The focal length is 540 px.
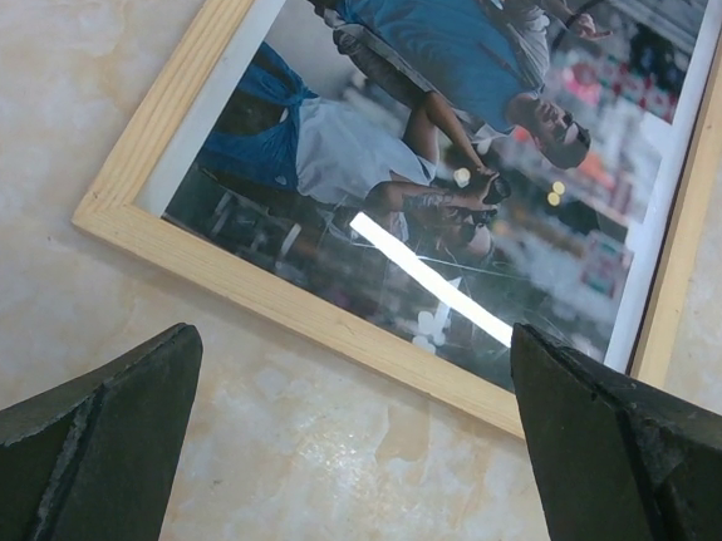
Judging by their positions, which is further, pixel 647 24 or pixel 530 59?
pixel 647 24

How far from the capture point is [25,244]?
257 millimetres

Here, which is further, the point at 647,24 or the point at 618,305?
the point at 647,24

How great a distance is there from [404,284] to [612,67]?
22.1 centimetres

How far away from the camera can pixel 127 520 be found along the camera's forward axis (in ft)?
0.334

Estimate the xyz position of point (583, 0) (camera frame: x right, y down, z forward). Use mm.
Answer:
(155, -189, 378)

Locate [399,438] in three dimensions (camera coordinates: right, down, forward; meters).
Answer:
(0.021, 0.092, 0.296)

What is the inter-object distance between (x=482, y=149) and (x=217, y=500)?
0.249 metres

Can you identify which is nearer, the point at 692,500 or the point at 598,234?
the point at 692,500

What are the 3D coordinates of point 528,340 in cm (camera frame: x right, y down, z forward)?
(4.2, 1.8, 13.8)

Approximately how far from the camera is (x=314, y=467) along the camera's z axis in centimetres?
28.0

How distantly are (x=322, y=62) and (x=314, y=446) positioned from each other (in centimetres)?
21.6

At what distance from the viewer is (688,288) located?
37.4 centimetres

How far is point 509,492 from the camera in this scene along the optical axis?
31.0 cm

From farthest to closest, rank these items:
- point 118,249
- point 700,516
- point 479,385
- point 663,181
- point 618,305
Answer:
point 663,181
point 618,305
point 479,385
point 118,249
point 700,516

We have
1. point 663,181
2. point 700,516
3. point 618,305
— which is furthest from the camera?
point 663,181

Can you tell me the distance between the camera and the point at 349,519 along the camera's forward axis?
28.1 centimetres

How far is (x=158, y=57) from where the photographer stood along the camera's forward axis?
0.292 meters

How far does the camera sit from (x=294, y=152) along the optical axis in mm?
303

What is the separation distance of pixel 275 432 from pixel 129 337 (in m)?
0.087

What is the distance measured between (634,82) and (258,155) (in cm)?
27.1

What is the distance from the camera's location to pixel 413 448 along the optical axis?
0.976 feet

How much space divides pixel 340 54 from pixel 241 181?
0.100 metres
